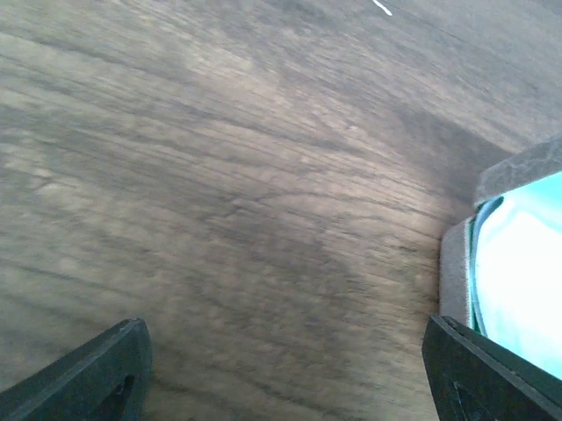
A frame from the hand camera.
(1) From the wrist camera, does the grey lid at [537, 162] show up left or right of the gripper?
Solution: right
(2) How deep is the grey lid at [537, 162] relative to the fingertips, in the gripper's pointing direction? In centimeters, please.
Solution: 4.0
